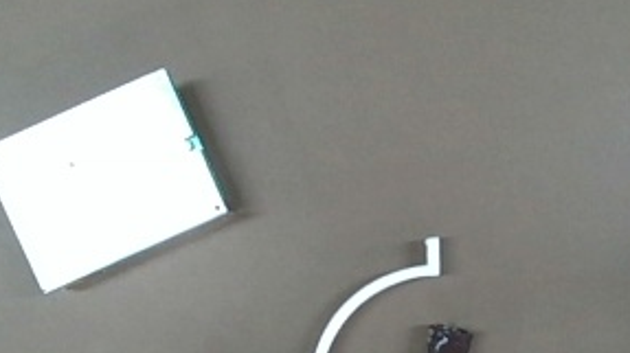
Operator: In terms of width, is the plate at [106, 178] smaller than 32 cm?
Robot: yes
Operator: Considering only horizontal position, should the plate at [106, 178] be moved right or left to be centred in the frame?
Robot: right
